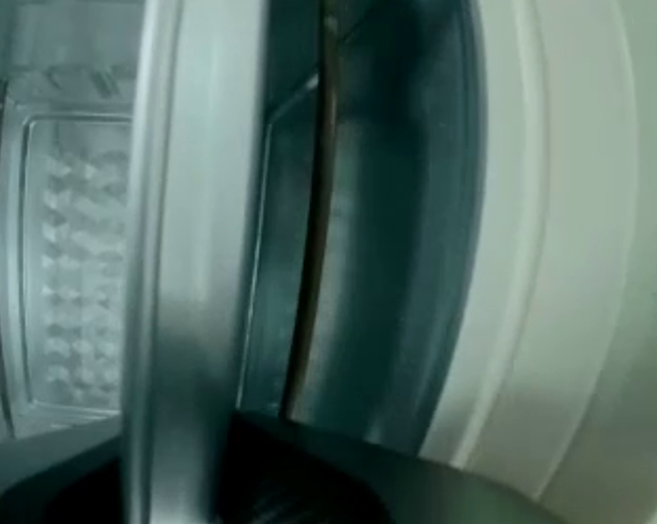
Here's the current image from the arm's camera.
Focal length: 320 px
The depth at the point at x=62, y=144 is 0.19m.
Between the point at x=72, y=419 and the point at x=7, y=262, the lens is nearest to the point at x=7, y=262.
Checking the point at x=152, y=491 against the point at x=118, y=108, the farther from the camera turns out to be the point at x=118, y=108.
